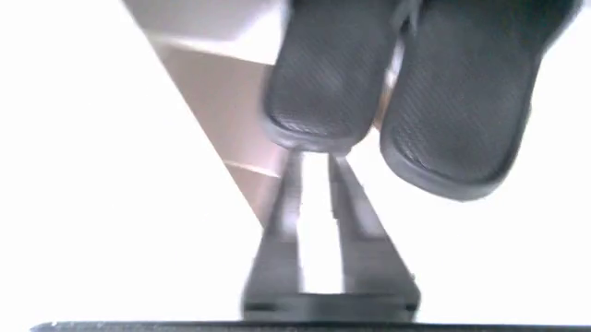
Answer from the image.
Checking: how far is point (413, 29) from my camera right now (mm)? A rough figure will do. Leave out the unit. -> 203
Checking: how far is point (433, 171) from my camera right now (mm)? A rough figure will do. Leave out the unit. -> 164
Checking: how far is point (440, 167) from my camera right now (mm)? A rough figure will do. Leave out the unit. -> 164
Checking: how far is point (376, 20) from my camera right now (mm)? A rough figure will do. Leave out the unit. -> 209
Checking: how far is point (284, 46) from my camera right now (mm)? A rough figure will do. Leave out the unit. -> 211
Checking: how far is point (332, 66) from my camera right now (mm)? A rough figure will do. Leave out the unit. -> 198
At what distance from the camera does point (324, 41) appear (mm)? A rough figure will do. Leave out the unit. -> 207
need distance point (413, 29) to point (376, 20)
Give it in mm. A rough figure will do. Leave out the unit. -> 26
